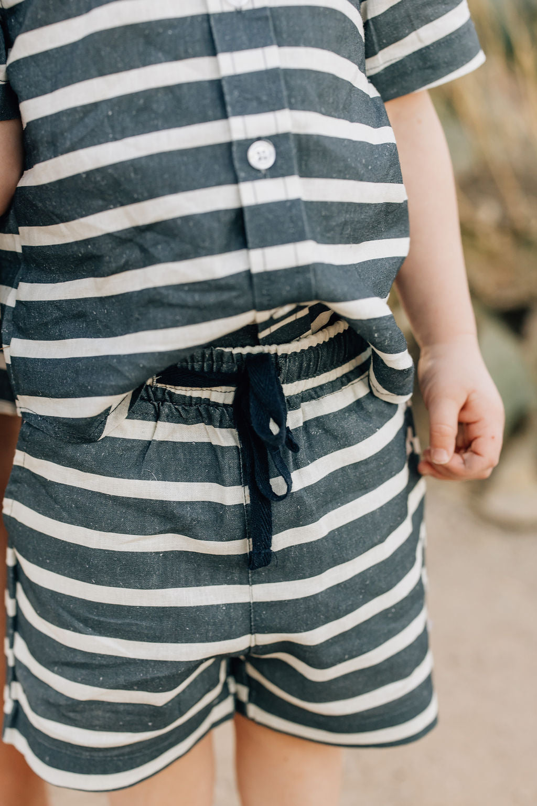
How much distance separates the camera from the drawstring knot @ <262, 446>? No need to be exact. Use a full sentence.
The drawstring knot @ <262, 446> appears at a camera distance of 0.57 m.
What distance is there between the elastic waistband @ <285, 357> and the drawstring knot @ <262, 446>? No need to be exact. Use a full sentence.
The 3D distance between the elastic waistband @ <285, 357> and the drawstring knot @ <262, 446> comes to 0.06 m.
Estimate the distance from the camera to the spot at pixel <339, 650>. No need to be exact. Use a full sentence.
The depth at the spot at pixel <339, 650> is 0.60 m.
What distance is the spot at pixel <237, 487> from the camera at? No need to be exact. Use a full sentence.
The depth of the spot at pixel <237, 487> is 0.57 m.
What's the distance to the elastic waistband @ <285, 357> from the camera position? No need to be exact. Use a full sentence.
The depth at the elastic waistband @ <285, 357> is 0.58 m.
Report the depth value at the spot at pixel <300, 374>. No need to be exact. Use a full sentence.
The estimated depth of the spot at pixel <300, 374> from the camera is 0.59 m.
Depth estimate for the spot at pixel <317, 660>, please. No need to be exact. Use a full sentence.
The camera is separated from the spot at pixel <317, 660> by 0.60 m.
